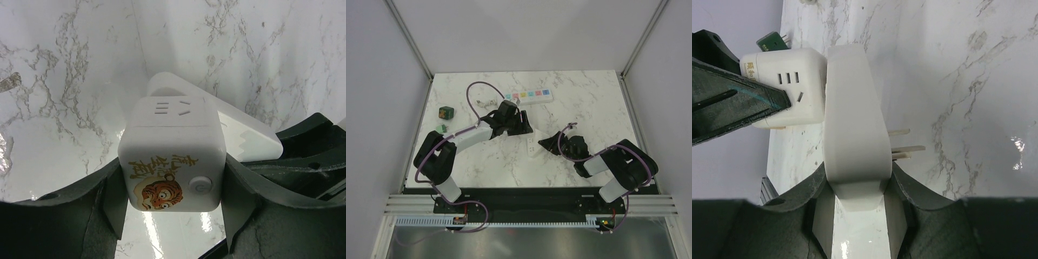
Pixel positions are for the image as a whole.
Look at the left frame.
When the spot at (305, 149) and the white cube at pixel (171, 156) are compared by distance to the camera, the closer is the white cube at pixel (171, 156).
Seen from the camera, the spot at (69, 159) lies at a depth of 18.9 cm.
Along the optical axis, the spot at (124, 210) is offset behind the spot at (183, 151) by 2.2 cm.
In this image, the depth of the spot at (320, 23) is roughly 33.9 cm.
